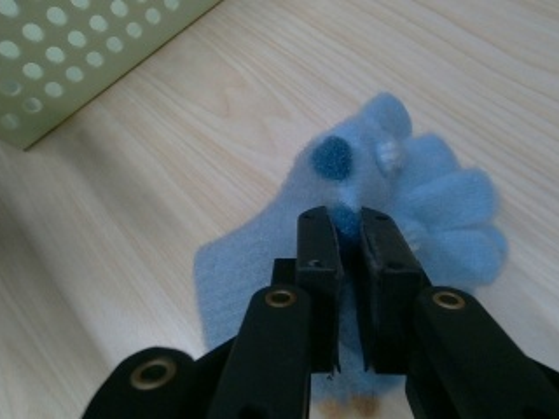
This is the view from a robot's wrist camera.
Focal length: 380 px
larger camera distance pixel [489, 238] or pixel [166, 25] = Pixel [166, 25]
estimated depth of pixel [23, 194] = 238 millimeters
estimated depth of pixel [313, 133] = 208 millimeters
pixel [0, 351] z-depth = 198 millimeters
